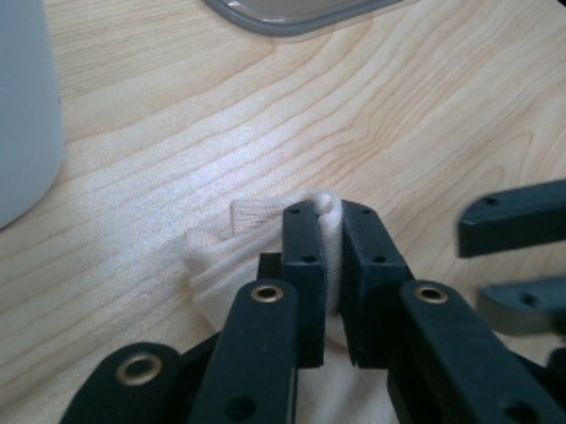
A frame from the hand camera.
Is it the worktop at pixel [443, 96] or the rolled cloth at pixel [214, 265] that's farther from the camera?
the worktop
How far does the camera sit from the point at [124, 255] (centimetres)? Roughly is fine.
12 cm
Is the point at [119, 280] at a shallower depth than the point at [252, 128]? Yes or no?
yes
Quick check: how far is the worktop at pixel [443, 96] from the point at [91, 182] (centimetres)? Roughly is fine.
19 cm
What distance separates the point at [91, 182] from the camera (centimetres)? Roughly is fine.
13 cm
Could you check which is nearer to the camera, the point at [554, 133] or the point at [85, 189]?
the point at [85, 189]
